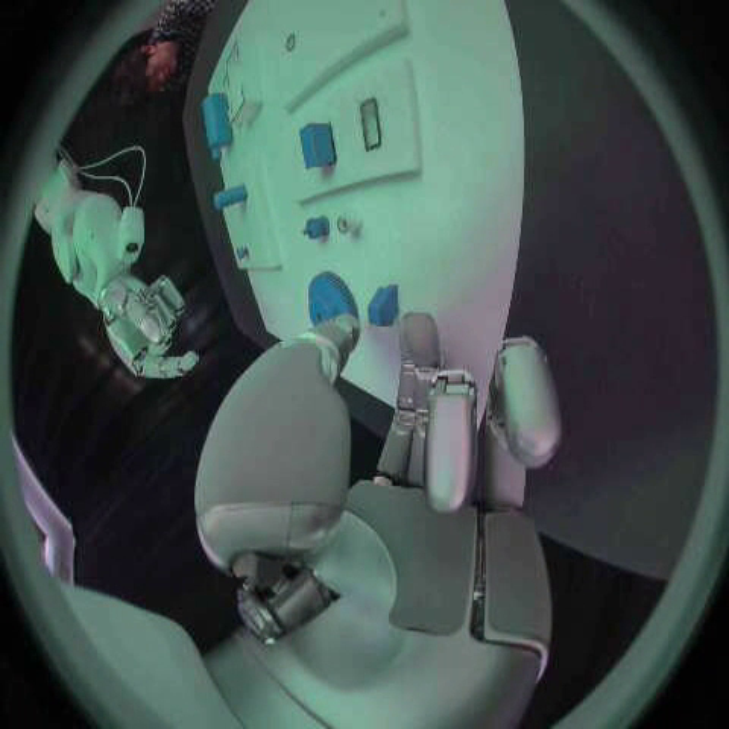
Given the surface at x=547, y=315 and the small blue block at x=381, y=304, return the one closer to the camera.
The surface at x=547, y=315.
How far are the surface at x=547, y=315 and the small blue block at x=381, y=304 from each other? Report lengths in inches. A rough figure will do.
4 in.
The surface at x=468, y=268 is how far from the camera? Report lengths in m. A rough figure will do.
0.10 m.
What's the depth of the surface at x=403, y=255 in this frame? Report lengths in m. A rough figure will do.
0.13 m.
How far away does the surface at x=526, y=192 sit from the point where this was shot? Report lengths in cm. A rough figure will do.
7 cm.
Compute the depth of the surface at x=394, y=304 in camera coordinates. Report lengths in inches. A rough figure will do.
6 in.
